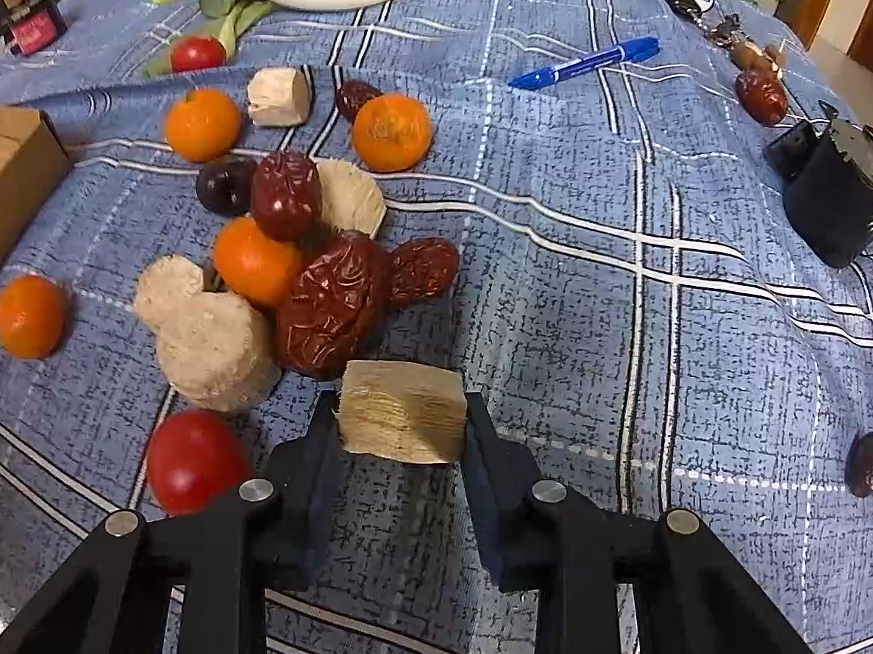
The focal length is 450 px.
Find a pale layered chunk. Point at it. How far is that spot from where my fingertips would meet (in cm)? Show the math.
Where the fingertips would meet: at (399, 410), depth ≈ 12.9 cm
Pale layered chunk: at (404, 412), depth ≈ 10.3 cm
Forward = object depth - fingertip depth = 10.3 - 12.9 = -2.6 cm
Right of the fingertips ≈ 0.1 cm
Down from the fingertips ≈ -0.7 cm
Distance = sqrt(forward^2 + right^2 + down^2) = sqrt((-2.6)^2 + 0.1^2 + (-0.7)^2) = 2.7 cm
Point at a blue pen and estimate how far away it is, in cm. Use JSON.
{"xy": [588, 63], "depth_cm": 21.4}
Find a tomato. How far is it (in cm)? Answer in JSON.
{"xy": [194, 460], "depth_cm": 10.0}
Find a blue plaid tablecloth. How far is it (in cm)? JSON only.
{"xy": [661, 339], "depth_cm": 13.5}
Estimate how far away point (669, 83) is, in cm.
21.2
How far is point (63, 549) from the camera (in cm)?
10.3
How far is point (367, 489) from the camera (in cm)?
11.8
